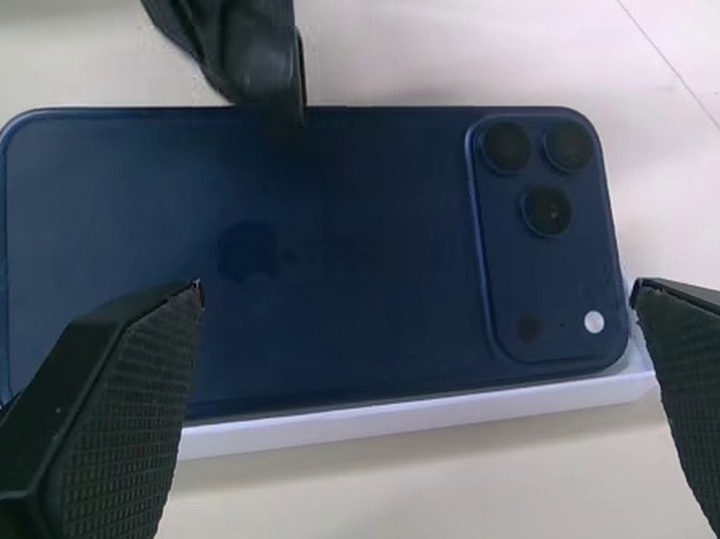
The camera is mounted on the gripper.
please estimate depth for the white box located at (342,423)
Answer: approx. 5.9 inches
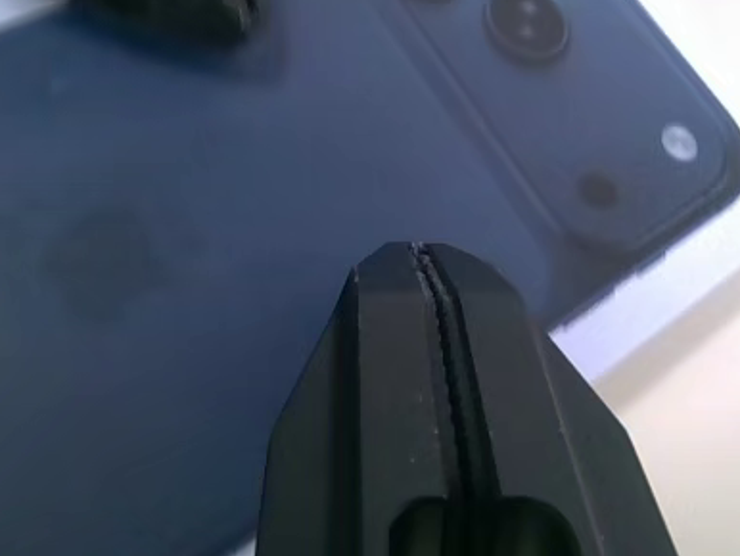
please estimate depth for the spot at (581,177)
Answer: approx. 4.6 inches
